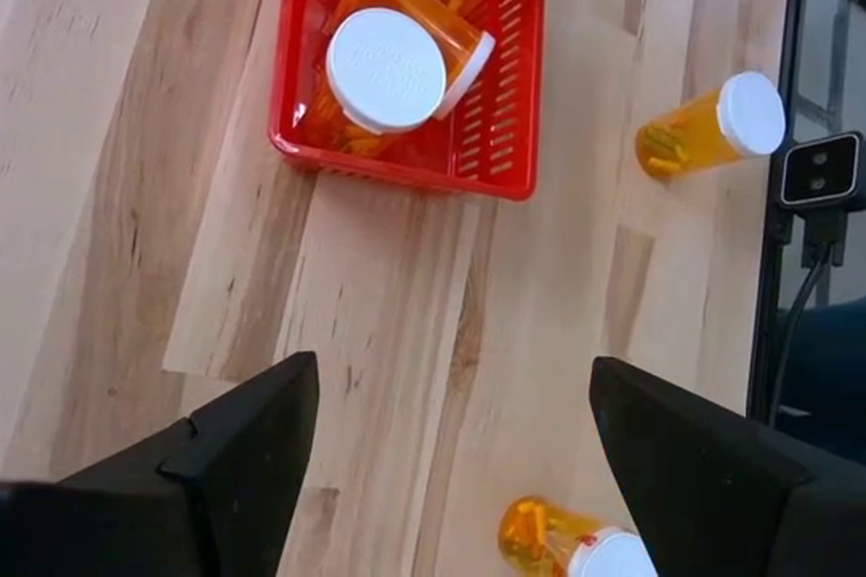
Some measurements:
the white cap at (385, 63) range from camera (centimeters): 19.0
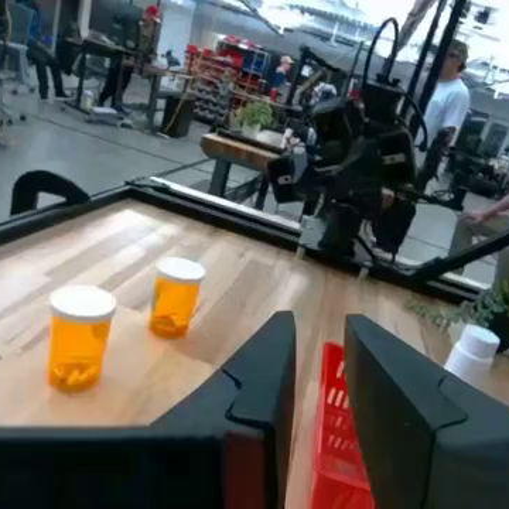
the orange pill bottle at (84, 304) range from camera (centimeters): 31.9
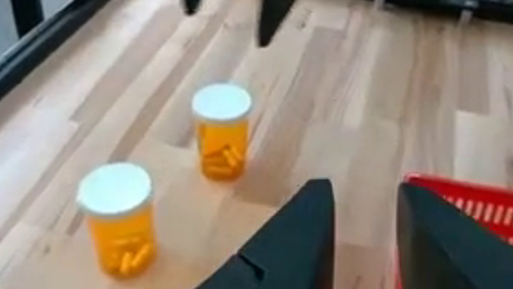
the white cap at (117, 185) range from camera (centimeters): 36.9
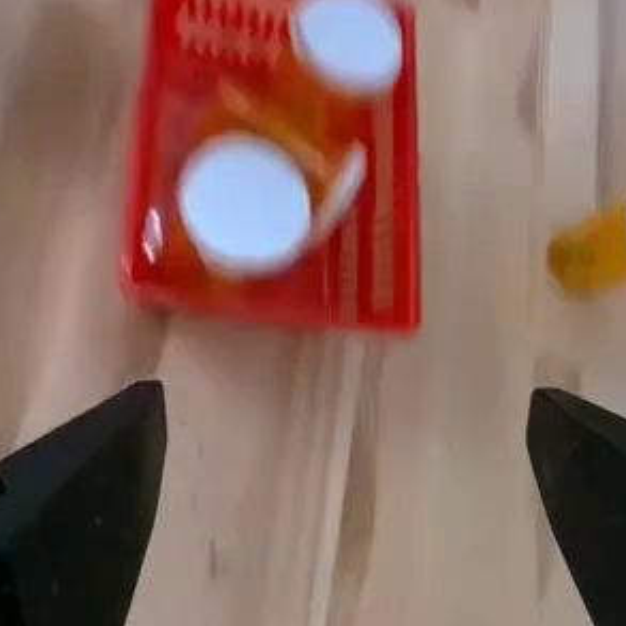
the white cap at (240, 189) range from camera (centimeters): 23.6
